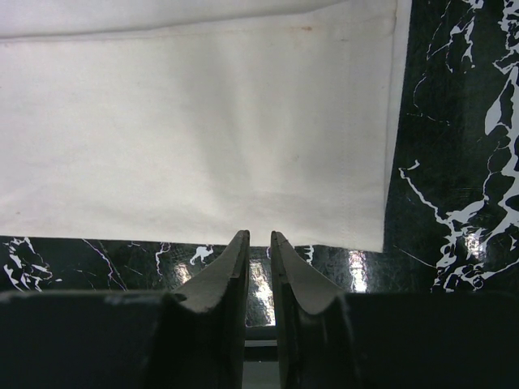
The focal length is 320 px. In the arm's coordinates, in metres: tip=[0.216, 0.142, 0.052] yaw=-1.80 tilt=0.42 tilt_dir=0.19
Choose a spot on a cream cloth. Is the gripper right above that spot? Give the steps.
Cream cloth: pixel (195, 133)
Spot straight below the gripper: (272, 196)
Error right in the image ≈ -0.043 m
Error up in the image ≈ 0.037 m
Image right, in the arm's axes = (cos(yaw), sin(yaw)) = (cos(-1.80), sin(-1.80)) = (-0.227, -0.974)
Image up, in the arm's axes = (-sin(yaw), cos(yaw)) = (0.974, -0.227)
Move = error right × image right + error up × image up = -0.043 × (-0.227, -0.974) + 0.037 × (0.974, -0.227) = (0.046, 0.033) m
New position = tip + move = (0.216, 0.142) + (0.046, 0.033) = (0.262, 0.175) m
Length of the move = √(0.046² + 0.033²) = 0.057 m
Lined up (within 0.02 m)? 0.057 ≥ 0.02, so no
